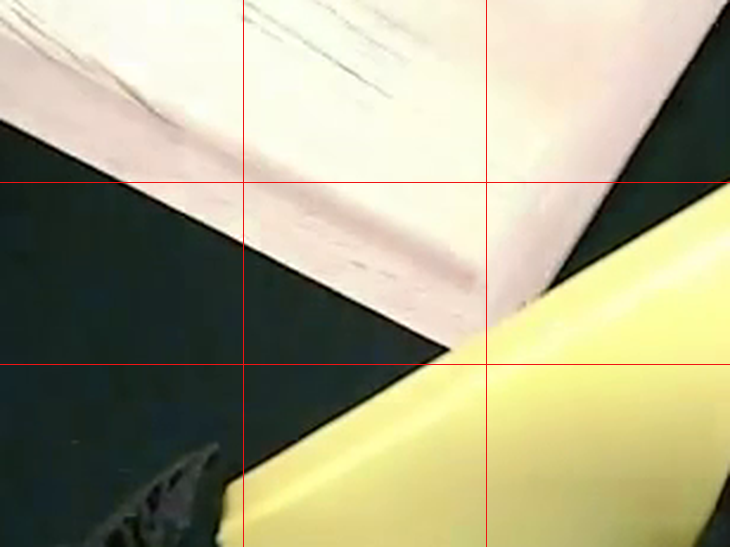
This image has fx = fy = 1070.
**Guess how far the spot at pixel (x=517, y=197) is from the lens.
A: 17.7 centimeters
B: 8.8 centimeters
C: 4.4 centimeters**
A

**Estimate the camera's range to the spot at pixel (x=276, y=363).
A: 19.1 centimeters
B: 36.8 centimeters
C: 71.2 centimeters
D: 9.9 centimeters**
A

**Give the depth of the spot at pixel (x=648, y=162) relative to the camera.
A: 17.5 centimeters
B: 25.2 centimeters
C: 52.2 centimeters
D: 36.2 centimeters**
A

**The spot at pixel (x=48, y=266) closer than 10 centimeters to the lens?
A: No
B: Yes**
A

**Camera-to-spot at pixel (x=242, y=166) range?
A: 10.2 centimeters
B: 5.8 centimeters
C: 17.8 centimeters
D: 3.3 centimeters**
C

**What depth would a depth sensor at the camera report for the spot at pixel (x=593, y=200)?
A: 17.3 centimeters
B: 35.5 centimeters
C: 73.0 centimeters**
A

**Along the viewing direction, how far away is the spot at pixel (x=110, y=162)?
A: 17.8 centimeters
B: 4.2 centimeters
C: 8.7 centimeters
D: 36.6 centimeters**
A

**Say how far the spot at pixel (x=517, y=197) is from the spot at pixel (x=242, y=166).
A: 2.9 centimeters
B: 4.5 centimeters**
B

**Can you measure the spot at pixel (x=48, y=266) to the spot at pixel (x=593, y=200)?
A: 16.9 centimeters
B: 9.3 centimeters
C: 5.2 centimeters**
B

